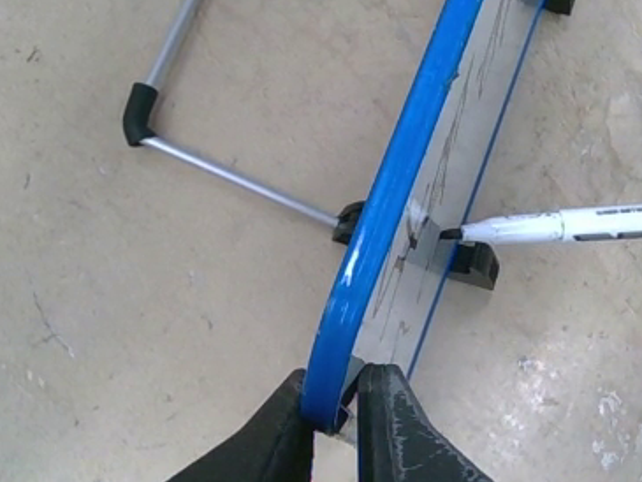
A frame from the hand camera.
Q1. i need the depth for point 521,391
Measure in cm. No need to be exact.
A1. Somewhere near 33 cm.

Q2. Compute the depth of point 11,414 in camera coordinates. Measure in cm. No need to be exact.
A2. Somewhere near 30 cm.

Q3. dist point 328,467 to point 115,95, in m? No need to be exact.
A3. 0.18 m or so.

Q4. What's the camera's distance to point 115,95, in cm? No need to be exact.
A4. It's roughly 33 cm from the lens.

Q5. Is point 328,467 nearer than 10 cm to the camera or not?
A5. No.

